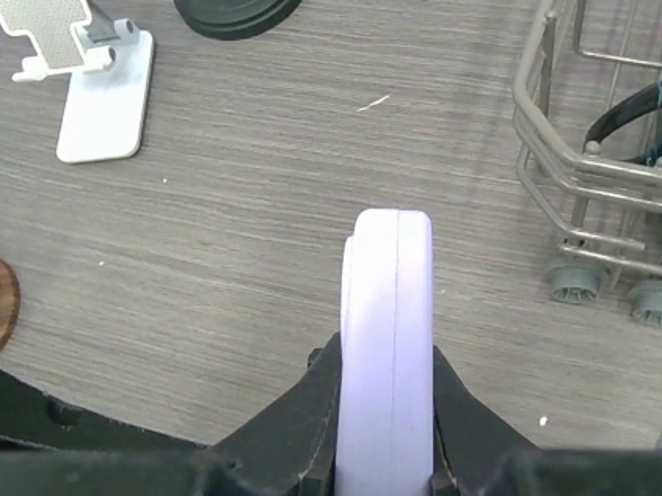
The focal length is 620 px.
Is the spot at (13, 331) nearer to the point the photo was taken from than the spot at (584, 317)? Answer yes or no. No
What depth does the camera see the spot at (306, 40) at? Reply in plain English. Estimated at 46.8 centimetres.
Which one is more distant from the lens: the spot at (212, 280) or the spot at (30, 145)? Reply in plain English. the spot at (30, 145)
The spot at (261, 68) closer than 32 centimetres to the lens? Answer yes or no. No
